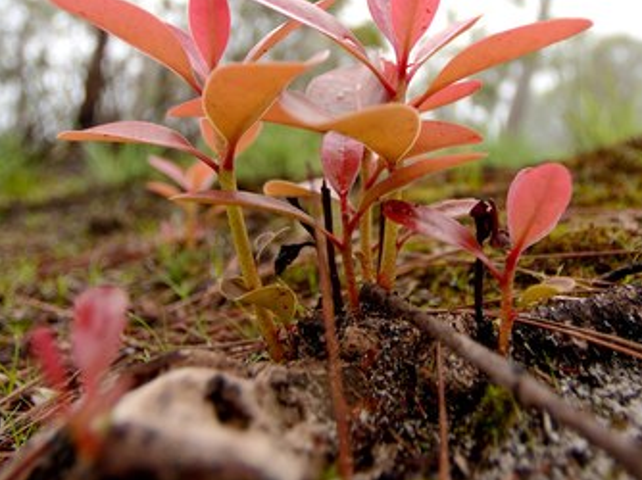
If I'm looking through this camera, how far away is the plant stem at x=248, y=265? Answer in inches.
6.4 in
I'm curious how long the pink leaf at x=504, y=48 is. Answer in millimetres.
48 mm
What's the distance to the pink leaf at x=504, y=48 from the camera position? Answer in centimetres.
15.4 cm
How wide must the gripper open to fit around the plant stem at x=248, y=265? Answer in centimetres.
0.4 cm
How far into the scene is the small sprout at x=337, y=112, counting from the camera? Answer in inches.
6.0 in
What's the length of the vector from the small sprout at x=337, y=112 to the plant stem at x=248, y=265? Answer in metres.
0.049 m
